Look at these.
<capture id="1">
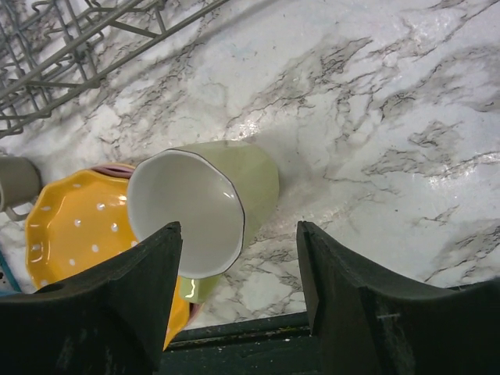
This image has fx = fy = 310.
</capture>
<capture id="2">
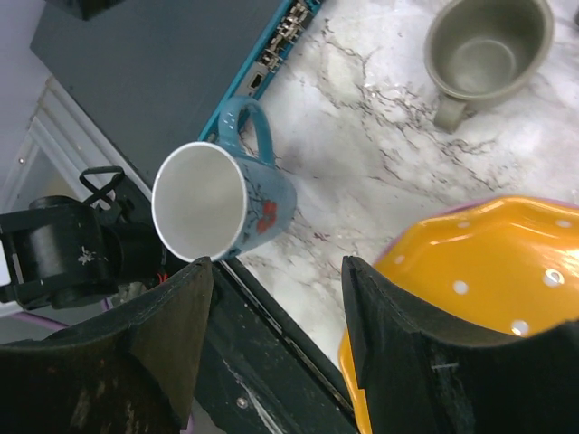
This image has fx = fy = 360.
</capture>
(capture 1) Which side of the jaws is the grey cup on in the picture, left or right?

left

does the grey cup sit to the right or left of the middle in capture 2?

right

